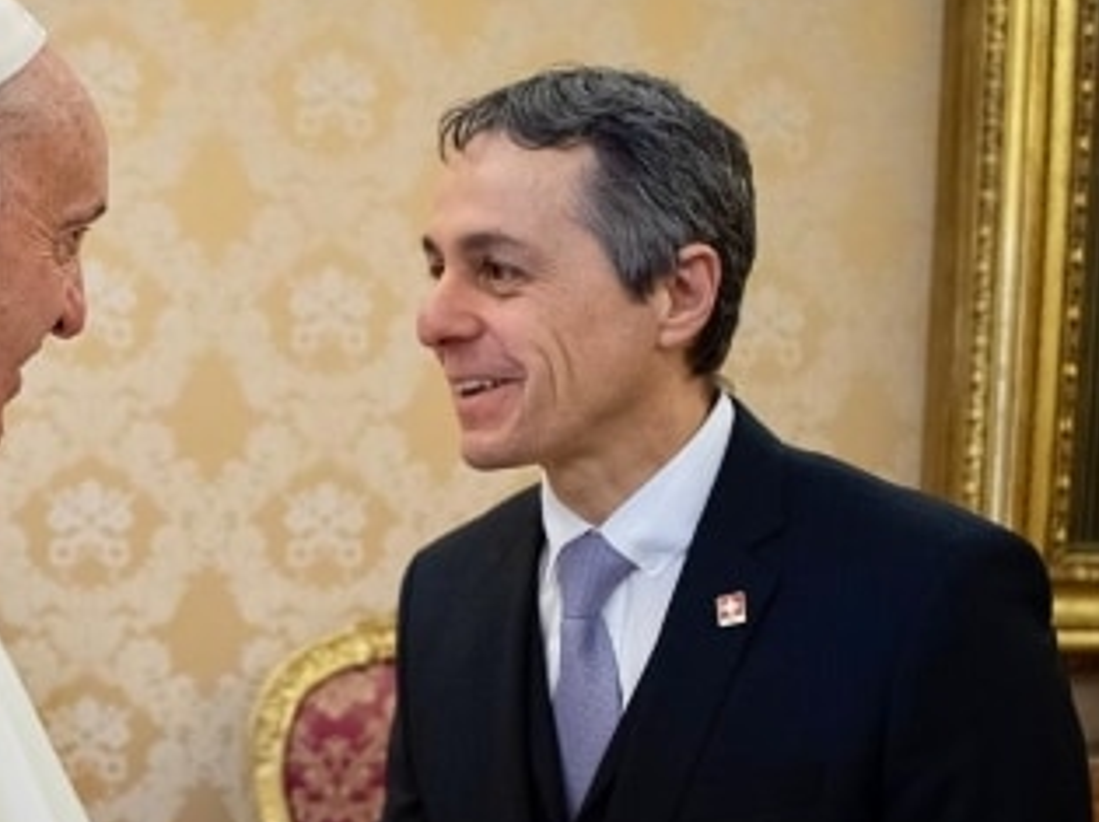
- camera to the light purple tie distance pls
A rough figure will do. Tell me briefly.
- 197cm, roughly.
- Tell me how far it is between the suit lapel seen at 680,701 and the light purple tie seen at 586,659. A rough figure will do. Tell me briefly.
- Just about 11cm.
